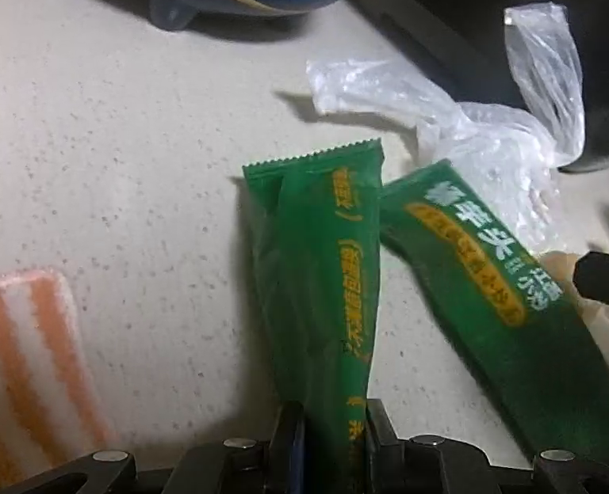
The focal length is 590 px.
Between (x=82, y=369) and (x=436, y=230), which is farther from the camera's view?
(x=436, y=230)

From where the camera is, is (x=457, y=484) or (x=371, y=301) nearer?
(x=457, y=484)

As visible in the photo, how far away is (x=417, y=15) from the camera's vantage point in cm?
42.5

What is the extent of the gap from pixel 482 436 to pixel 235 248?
12.1 cm

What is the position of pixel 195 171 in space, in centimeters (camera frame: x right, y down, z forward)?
(-4.7, -3.3, 25.2)

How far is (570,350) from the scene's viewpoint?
22.1cm

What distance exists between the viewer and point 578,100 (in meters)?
0.335

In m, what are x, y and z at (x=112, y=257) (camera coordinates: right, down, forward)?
(-0.068, 0.003, 0.202)

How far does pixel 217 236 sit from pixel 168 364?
0.210 ft

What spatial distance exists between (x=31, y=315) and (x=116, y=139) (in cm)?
10.3

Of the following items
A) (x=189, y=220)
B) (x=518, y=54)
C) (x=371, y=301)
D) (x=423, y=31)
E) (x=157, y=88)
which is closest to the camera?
(x=371, y=301)

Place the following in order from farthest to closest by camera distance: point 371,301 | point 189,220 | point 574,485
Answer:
point 189,220 > point 371,301 > point 574,485

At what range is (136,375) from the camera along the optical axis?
0.175 meters

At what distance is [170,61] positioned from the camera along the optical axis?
30.5cm

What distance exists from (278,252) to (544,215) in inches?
7.68

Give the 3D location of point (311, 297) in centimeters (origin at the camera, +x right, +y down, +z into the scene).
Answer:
(0.2, 1.4, 16.8)

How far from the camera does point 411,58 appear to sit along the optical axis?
454 mm

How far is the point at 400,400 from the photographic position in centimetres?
21.2

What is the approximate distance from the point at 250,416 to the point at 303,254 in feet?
0.177

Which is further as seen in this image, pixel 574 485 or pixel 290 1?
pixel 290 1

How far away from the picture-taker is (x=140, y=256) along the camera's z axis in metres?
0.209

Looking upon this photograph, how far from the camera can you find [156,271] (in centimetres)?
20.7

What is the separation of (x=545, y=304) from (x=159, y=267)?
0.153 metres
